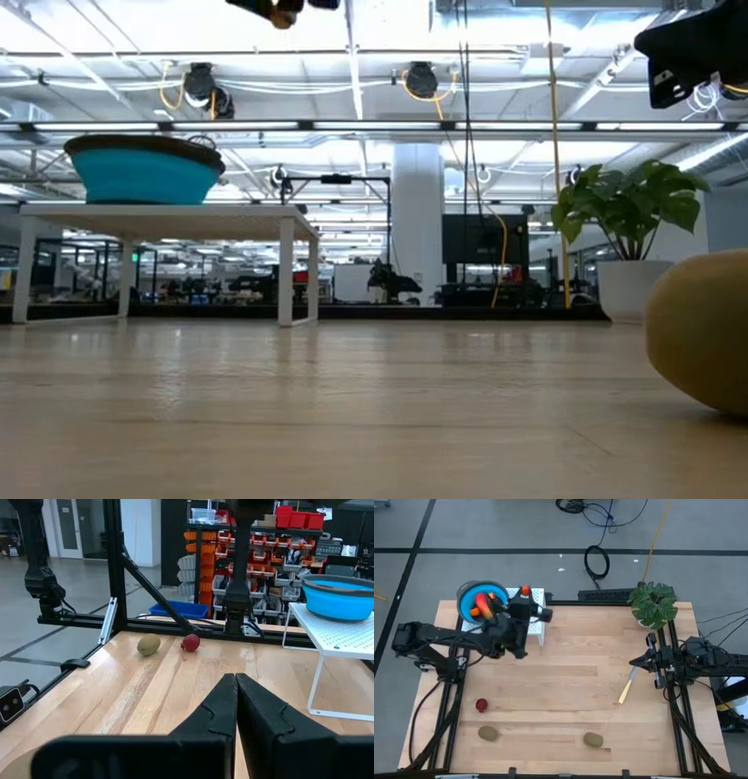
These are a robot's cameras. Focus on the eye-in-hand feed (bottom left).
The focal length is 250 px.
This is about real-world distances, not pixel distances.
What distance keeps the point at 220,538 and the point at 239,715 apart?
2.57 metres

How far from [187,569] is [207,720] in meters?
2.86

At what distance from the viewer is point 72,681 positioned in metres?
0.55

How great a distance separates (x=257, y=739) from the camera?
0.07 metres

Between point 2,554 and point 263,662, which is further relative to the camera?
point 2,554

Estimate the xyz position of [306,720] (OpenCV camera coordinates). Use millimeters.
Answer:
(31, 21, 62)

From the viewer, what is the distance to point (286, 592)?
2204 mm

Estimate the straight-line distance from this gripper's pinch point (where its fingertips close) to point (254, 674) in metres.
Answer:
0.50

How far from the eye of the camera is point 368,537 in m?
3.50

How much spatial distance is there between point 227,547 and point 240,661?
2035 millimetres

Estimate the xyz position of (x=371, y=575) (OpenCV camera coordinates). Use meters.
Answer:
(2.010, -0.694, 2.558)

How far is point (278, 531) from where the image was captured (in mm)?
2153

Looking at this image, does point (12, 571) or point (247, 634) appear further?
point (12, 571)

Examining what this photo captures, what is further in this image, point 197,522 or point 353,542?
point 353,542

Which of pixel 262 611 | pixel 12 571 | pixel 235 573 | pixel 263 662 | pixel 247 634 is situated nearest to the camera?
pixel 263 662

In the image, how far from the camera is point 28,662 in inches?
90.08

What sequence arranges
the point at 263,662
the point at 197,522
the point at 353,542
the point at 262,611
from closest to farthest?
the point at 263,662
the point at 262,611
the point at 197,522
the point at 353,542

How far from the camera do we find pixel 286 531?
213.8 centimetres

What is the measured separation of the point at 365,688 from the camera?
53.4 cm

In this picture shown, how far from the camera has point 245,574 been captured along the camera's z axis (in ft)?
2.30

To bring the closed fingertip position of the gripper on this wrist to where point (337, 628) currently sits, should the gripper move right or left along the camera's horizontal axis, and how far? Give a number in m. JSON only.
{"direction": "right", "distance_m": 0.290}

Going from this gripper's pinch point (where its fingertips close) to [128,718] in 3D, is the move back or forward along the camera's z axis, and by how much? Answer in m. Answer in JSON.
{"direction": "forward", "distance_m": 0.338}

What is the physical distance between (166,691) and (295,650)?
416 mm

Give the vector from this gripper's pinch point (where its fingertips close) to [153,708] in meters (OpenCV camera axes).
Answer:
(-0.081, 0.110, 0.365)

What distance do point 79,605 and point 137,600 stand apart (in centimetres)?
75.6

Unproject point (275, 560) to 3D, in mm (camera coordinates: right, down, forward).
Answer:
(805, -719, 2222)

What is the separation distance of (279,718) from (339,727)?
45.6cm
